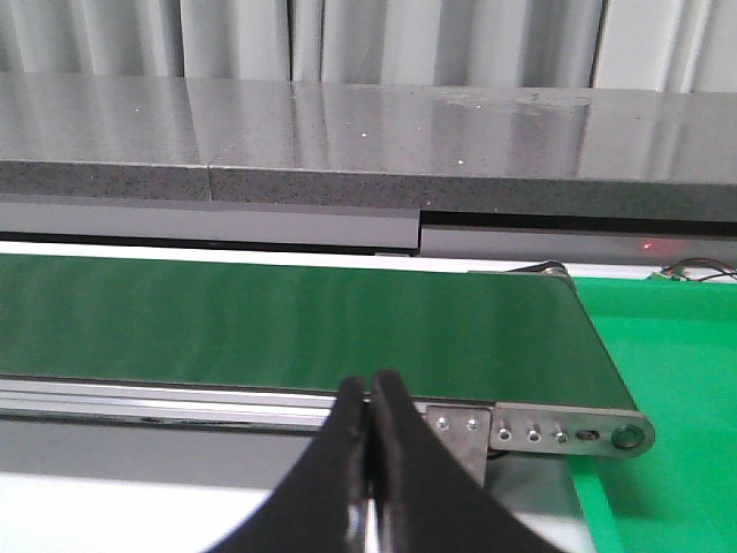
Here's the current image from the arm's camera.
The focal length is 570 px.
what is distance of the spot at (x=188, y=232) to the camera 62.8 cm.
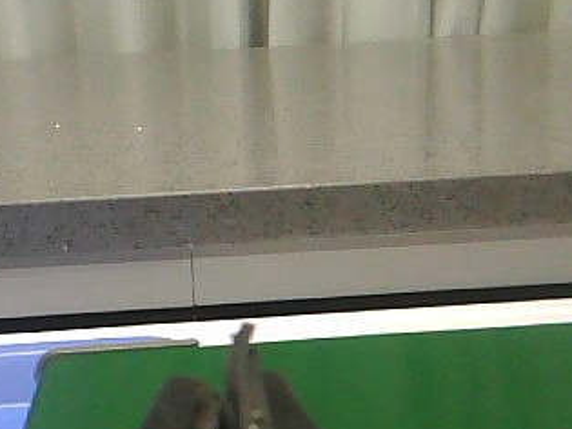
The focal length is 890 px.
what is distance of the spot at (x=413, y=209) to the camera 61.1 cm.
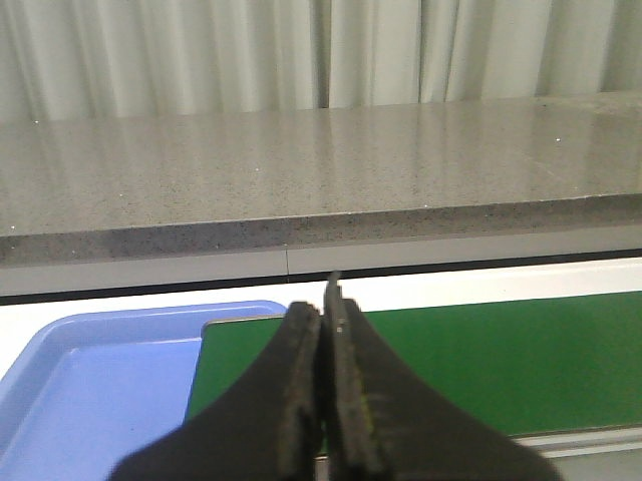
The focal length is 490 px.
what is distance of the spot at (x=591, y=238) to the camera 64.4 cm.
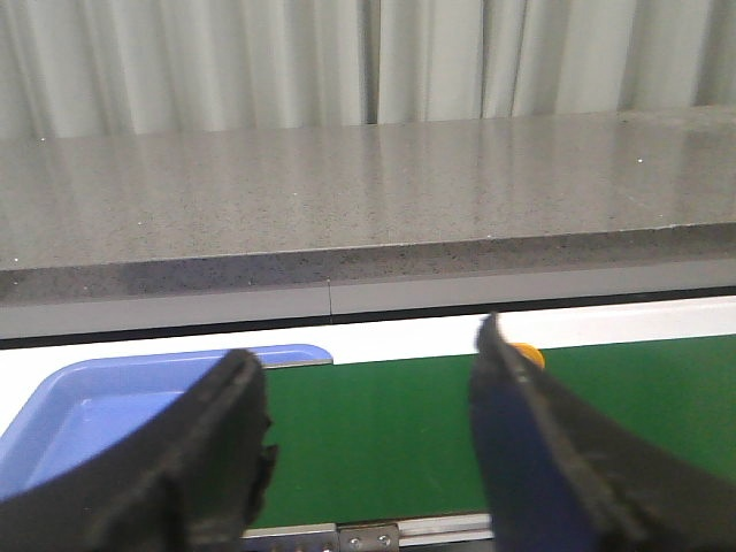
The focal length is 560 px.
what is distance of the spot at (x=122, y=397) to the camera 53.5 cm.
